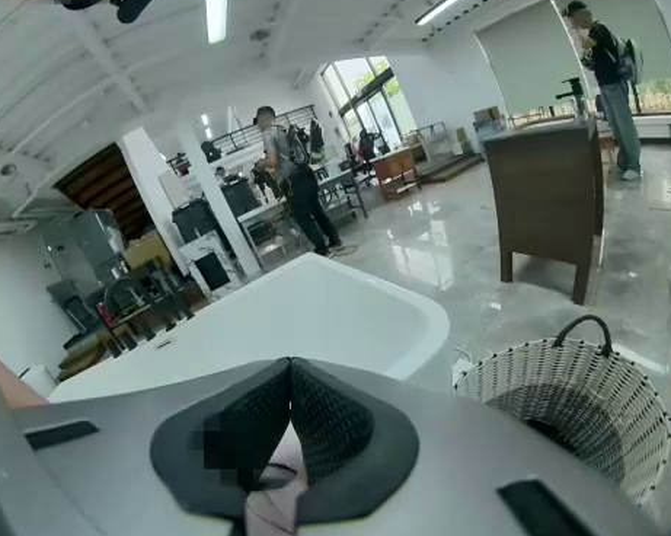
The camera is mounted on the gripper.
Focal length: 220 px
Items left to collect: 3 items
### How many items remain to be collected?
3 items

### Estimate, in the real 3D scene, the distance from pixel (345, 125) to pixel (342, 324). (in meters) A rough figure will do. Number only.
5.7

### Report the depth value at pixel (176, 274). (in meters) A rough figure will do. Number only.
2.8

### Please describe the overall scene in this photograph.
The photograph shows a bright, spacious indoor area with white walls, a glossy tiled floor and several pieces of furniture. A white tub-like fixture and a woven basket with a dark handle are near the camera, in front of the dark gripper at the bottom of the view. Two people wearing backpacks stand farther back, one near a long table and the other beside a brown piece of furniture.

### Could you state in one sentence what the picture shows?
The picture shows a wide-angle view from a gripper of a large white room containing a white tub, a woven basket, assorted furniture and two standing people.

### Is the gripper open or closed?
The gripper appears to be closed, with its jaws meeting at the tip.

